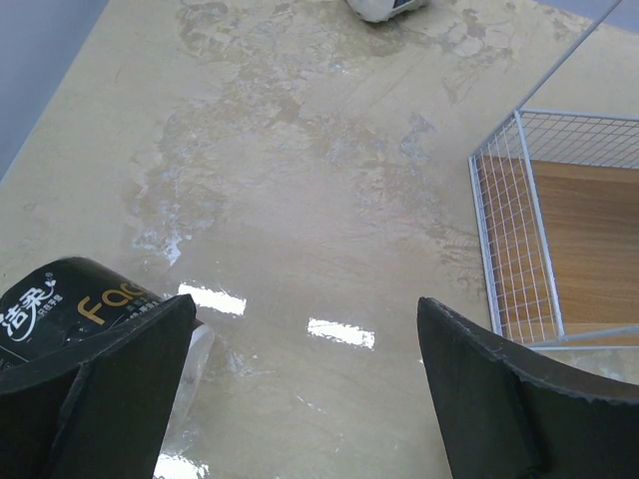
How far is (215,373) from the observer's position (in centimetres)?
30.6

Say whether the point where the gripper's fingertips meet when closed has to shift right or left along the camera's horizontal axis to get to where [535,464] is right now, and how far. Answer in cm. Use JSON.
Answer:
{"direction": "right", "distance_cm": 4.6}

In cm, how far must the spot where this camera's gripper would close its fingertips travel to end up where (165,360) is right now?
5.2

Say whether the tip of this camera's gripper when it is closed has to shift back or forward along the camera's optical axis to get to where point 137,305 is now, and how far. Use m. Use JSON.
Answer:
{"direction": "forward", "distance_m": 0.087}

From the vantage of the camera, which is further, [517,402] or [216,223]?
[216,223]

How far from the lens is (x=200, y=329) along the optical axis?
246mm

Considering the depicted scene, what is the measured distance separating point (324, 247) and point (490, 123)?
24.2 centimetres

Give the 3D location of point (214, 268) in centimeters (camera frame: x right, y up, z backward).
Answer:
(-9.5, -2.2, -33.1)

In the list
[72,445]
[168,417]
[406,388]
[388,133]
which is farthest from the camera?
[388,133]

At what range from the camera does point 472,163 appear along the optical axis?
40.3cm

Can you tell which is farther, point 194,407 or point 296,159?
point 296,159

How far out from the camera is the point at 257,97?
0.393 meters

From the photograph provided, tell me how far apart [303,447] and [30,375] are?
0.263 metres

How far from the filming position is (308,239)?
35.3 centimetres

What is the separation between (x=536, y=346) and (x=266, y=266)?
25.3 cm

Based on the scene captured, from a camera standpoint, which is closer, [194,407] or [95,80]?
[194,407]

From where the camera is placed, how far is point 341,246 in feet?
1.167

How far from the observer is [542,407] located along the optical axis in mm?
68

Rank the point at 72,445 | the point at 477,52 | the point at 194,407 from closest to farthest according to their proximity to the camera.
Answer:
the point at 72,445 → the point at 194,407 → the point at 477,52

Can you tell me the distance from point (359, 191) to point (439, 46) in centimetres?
22.2

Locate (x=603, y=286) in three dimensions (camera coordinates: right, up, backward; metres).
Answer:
(0.268, -0.043, -0.371)

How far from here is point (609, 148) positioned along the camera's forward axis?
431 mm

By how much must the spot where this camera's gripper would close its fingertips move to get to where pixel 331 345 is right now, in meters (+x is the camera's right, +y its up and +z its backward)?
(0.013, -0.062, -0.178)

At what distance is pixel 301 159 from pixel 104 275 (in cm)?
20.4

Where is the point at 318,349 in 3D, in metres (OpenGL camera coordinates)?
(-0.007, -0.089, -0.324)

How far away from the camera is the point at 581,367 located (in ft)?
1.162

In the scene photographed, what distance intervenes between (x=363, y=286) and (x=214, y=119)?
21.6cm
